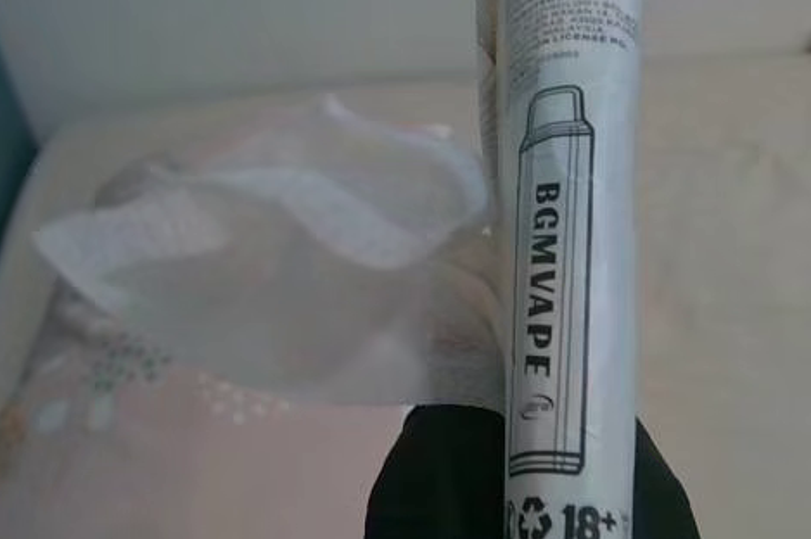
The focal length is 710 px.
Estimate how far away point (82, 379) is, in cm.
42.6
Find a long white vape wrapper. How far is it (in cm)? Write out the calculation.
Pixel: (566, 190)
Opposite edges: (509, 257), (632, 260)
Size in the image = sqrt((632 - 509)^2 + (260 - 257)^2) = 123 px
Physical size ≈ 1.2 cm
Depth = focal length * physical size / size in the image = 710 * 1.2 / 123 = 6.9 cm
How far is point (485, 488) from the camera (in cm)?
6.9
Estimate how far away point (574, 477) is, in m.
0.062
